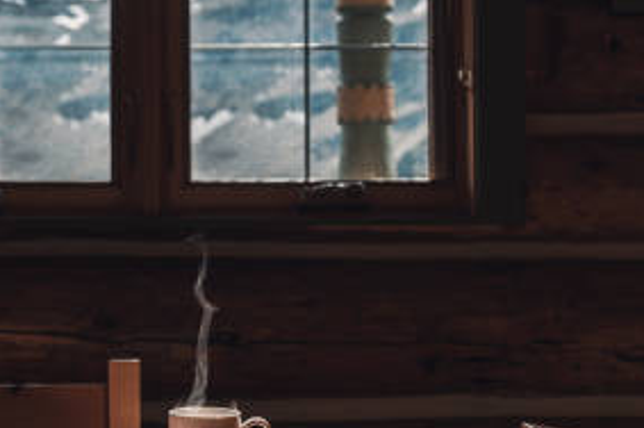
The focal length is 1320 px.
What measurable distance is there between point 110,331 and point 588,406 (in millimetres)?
1113

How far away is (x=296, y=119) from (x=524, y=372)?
79cm

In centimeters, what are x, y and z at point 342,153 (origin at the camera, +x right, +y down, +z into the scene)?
(5, -15, 319)

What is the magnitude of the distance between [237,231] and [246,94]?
0.34 m

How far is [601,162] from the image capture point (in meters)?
3.17

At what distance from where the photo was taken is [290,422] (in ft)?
10.0

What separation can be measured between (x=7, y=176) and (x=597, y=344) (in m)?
1.44

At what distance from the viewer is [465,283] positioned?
312 cm

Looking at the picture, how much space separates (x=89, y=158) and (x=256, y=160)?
40 centimetres

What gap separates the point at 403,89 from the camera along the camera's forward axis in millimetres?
3223

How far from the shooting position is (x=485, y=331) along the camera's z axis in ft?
10.3

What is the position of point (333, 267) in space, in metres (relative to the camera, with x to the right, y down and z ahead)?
(0.02, 0.12, 3.09)

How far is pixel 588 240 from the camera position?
3160 millimetres

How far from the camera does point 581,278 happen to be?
10.4 ft

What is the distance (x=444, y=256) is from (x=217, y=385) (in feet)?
1.98

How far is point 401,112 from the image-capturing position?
322 cm

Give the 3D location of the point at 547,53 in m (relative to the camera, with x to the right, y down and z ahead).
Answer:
(0.52, -0.38, 3.15)

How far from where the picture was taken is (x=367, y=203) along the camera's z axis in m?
3.13
